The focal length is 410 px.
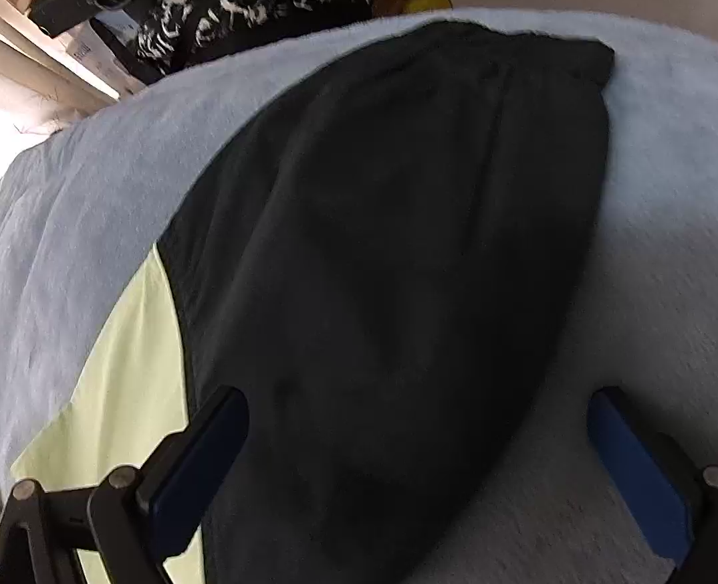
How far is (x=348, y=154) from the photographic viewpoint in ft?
0.459

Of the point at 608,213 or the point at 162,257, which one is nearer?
the point at 608,213

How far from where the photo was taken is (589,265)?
101mm

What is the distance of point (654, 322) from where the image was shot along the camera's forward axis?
88 millimetres

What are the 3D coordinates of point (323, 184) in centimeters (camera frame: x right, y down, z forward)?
(-1.3, -3.7, 13.9)

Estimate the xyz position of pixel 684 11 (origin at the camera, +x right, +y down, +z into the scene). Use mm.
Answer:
(544, -489, 410)

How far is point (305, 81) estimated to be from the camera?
0.178 meters

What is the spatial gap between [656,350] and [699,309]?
0.057ft

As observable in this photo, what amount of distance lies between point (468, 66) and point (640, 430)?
13.4 centimetres

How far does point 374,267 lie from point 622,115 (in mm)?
99

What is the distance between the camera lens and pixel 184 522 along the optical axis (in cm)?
7.4

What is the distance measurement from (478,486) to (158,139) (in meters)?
0.280

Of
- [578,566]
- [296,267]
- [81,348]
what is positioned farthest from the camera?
[81,348]

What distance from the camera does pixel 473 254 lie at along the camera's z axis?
109 mm

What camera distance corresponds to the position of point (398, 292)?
0.116m

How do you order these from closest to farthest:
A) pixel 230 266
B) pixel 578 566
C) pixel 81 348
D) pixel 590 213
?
pixel 578 566
pixel 590 213
pixel 230 266
pixel 81 348

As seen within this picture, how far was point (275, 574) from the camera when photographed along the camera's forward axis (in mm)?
107

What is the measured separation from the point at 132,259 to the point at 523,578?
0.784 ft

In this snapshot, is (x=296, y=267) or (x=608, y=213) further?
(x=296, y=267)

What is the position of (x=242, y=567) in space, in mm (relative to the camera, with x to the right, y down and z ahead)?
(-44, 95, 115)

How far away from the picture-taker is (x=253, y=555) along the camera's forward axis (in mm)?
114

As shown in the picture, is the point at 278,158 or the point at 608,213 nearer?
the point at 608,213

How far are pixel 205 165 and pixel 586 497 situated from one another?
222mm
